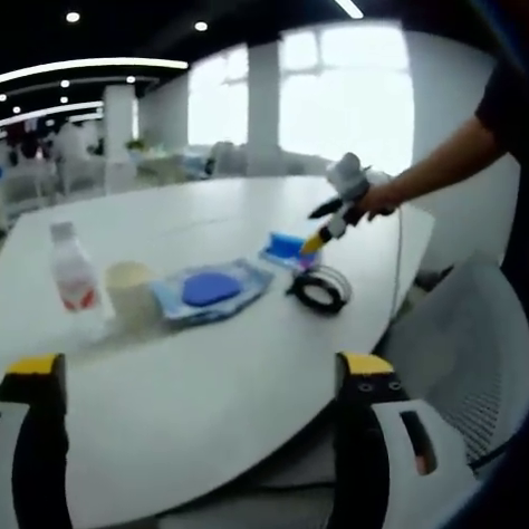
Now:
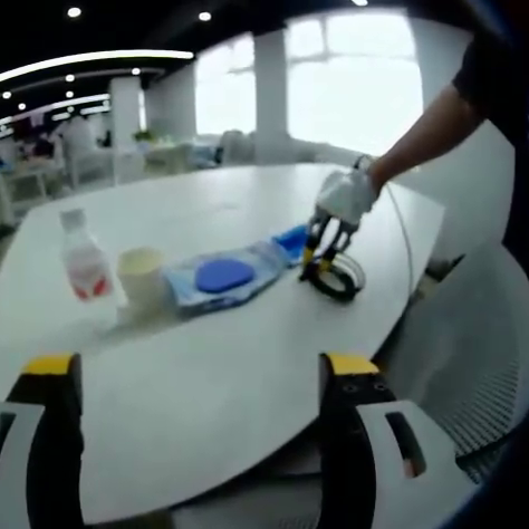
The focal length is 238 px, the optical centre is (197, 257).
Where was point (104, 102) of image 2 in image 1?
[98, 109]
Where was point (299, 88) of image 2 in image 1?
[292, 100]
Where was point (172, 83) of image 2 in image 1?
[166, 92]
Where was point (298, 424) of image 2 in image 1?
[282, 436]
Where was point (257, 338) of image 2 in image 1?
[242, 352]
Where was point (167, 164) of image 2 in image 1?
[159, 174]
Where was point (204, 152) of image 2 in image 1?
[195, 163]
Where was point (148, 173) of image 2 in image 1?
[139, 183]
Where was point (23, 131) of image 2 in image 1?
[17, 135]
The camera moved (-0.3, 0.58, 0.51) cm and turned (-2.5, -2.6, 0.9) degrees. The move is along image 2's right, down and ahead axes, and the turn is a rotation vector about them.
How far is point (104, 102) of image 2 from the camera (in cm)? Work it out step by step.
Same point in image 1: (98, 109)
Lens distortion: too large to triangulate
Depth ≈ 461.7 cm
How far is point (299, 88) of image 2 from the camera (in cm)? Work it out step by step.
Same point in image 1: (292, 100)
Lens distortion: too large to triangulate
Depth ≈ 217.5 cm
